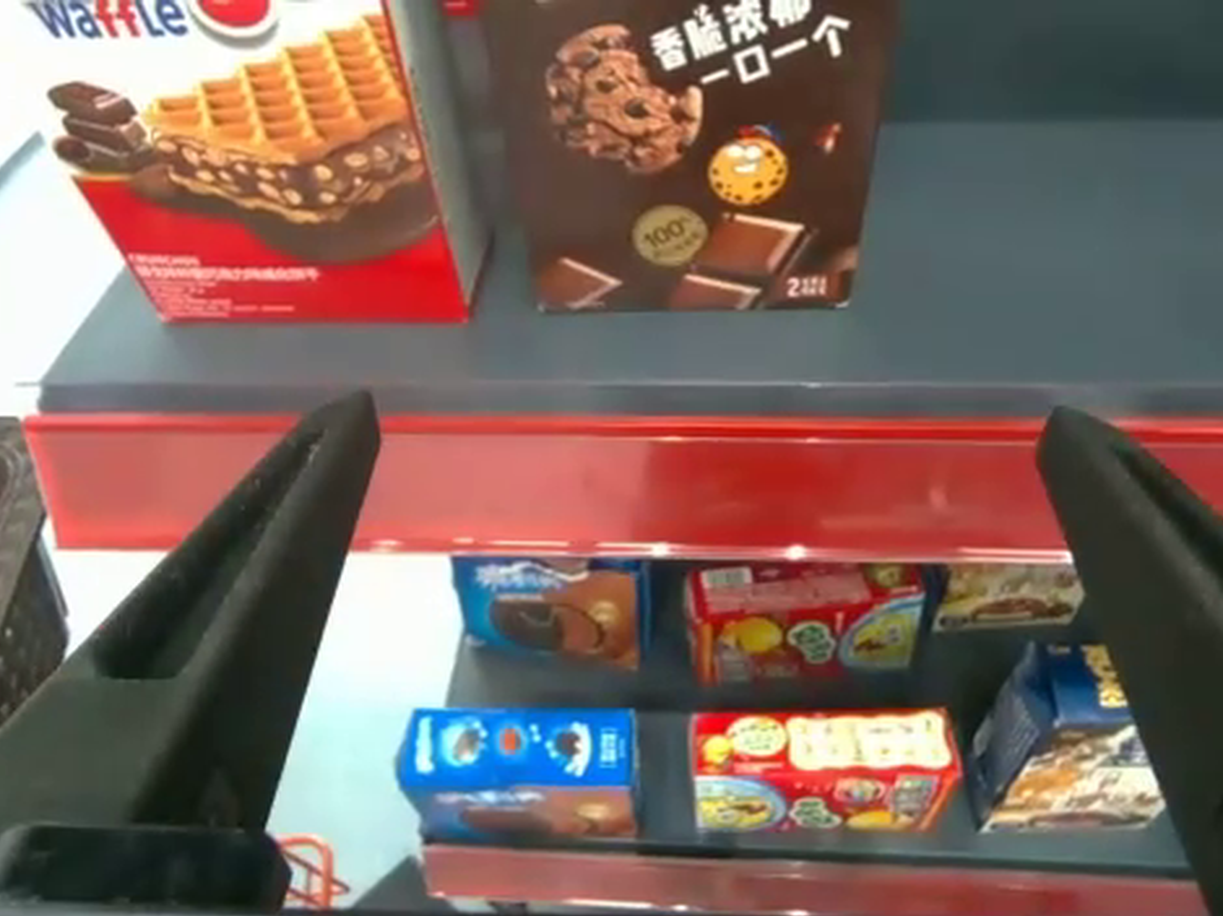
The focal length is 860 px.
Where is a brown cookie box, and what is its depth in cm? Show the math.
Position in the image: (690, 157)
Edges: (503, 156), (873, 156)
Span in the image = 873 - 503 = 370 px
Physical span ≈ 8.5 cm
Depth = focal length × physical span / span in the image = 860 × 8.5 / 370 = 19.8 cm
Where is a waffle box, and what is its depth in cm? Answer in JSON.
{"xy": [253, 157], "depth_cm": 19.1}
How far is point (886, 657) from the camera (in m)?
0.536
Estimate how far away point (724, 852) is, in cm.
48.3
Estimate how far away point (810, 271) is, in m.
0.218
